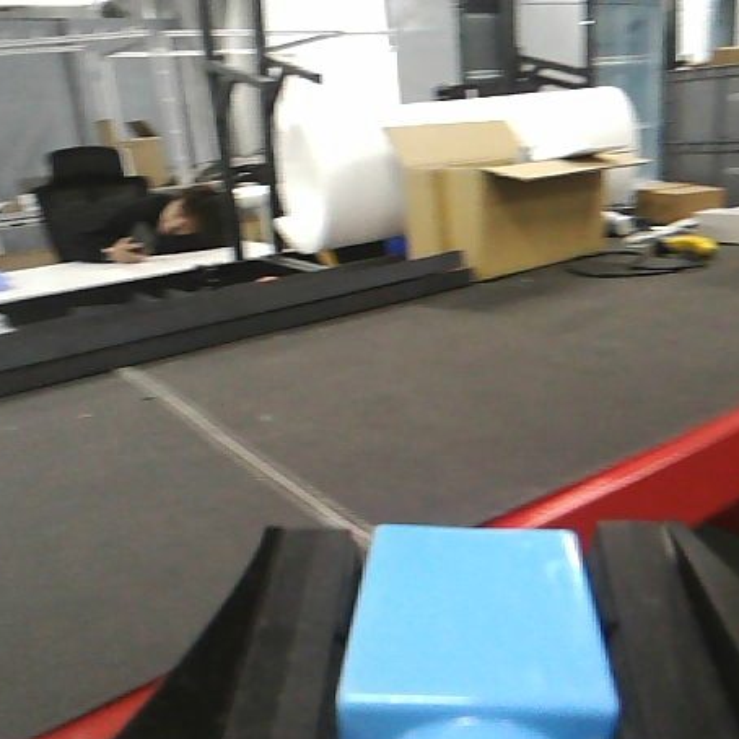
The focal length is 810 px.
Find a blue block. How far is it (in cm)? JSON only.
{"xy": [472, 625], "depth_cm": 9.4}
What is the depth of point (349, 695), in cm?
8.3
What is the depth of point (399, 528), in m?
0.114
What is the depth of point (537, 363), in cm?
118.9
